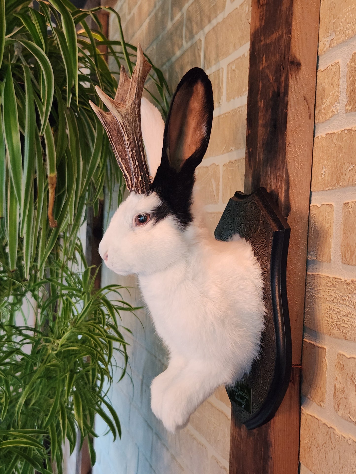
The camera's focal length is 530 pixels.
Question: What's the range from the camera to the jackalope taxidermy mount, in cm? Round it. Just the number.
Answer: 58

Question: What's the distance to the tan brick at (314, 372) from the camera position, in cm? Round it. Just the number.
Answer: 63

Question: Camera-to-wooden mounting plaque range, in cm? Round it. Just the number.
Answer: 58

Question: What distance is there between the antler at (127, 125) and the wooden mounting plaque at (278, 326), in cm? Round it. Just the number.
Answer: 27

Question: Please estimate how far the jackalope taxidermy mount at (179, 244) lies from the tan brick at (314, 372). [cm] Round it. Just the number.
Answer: 23

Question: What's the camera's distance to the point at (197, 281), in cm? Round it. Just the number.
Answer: 58

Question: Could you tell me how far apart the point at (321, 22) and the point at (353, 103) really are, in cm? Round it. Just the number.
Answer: 11

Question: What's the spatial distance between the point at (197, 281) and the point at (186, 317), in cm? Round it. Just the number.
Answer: 4

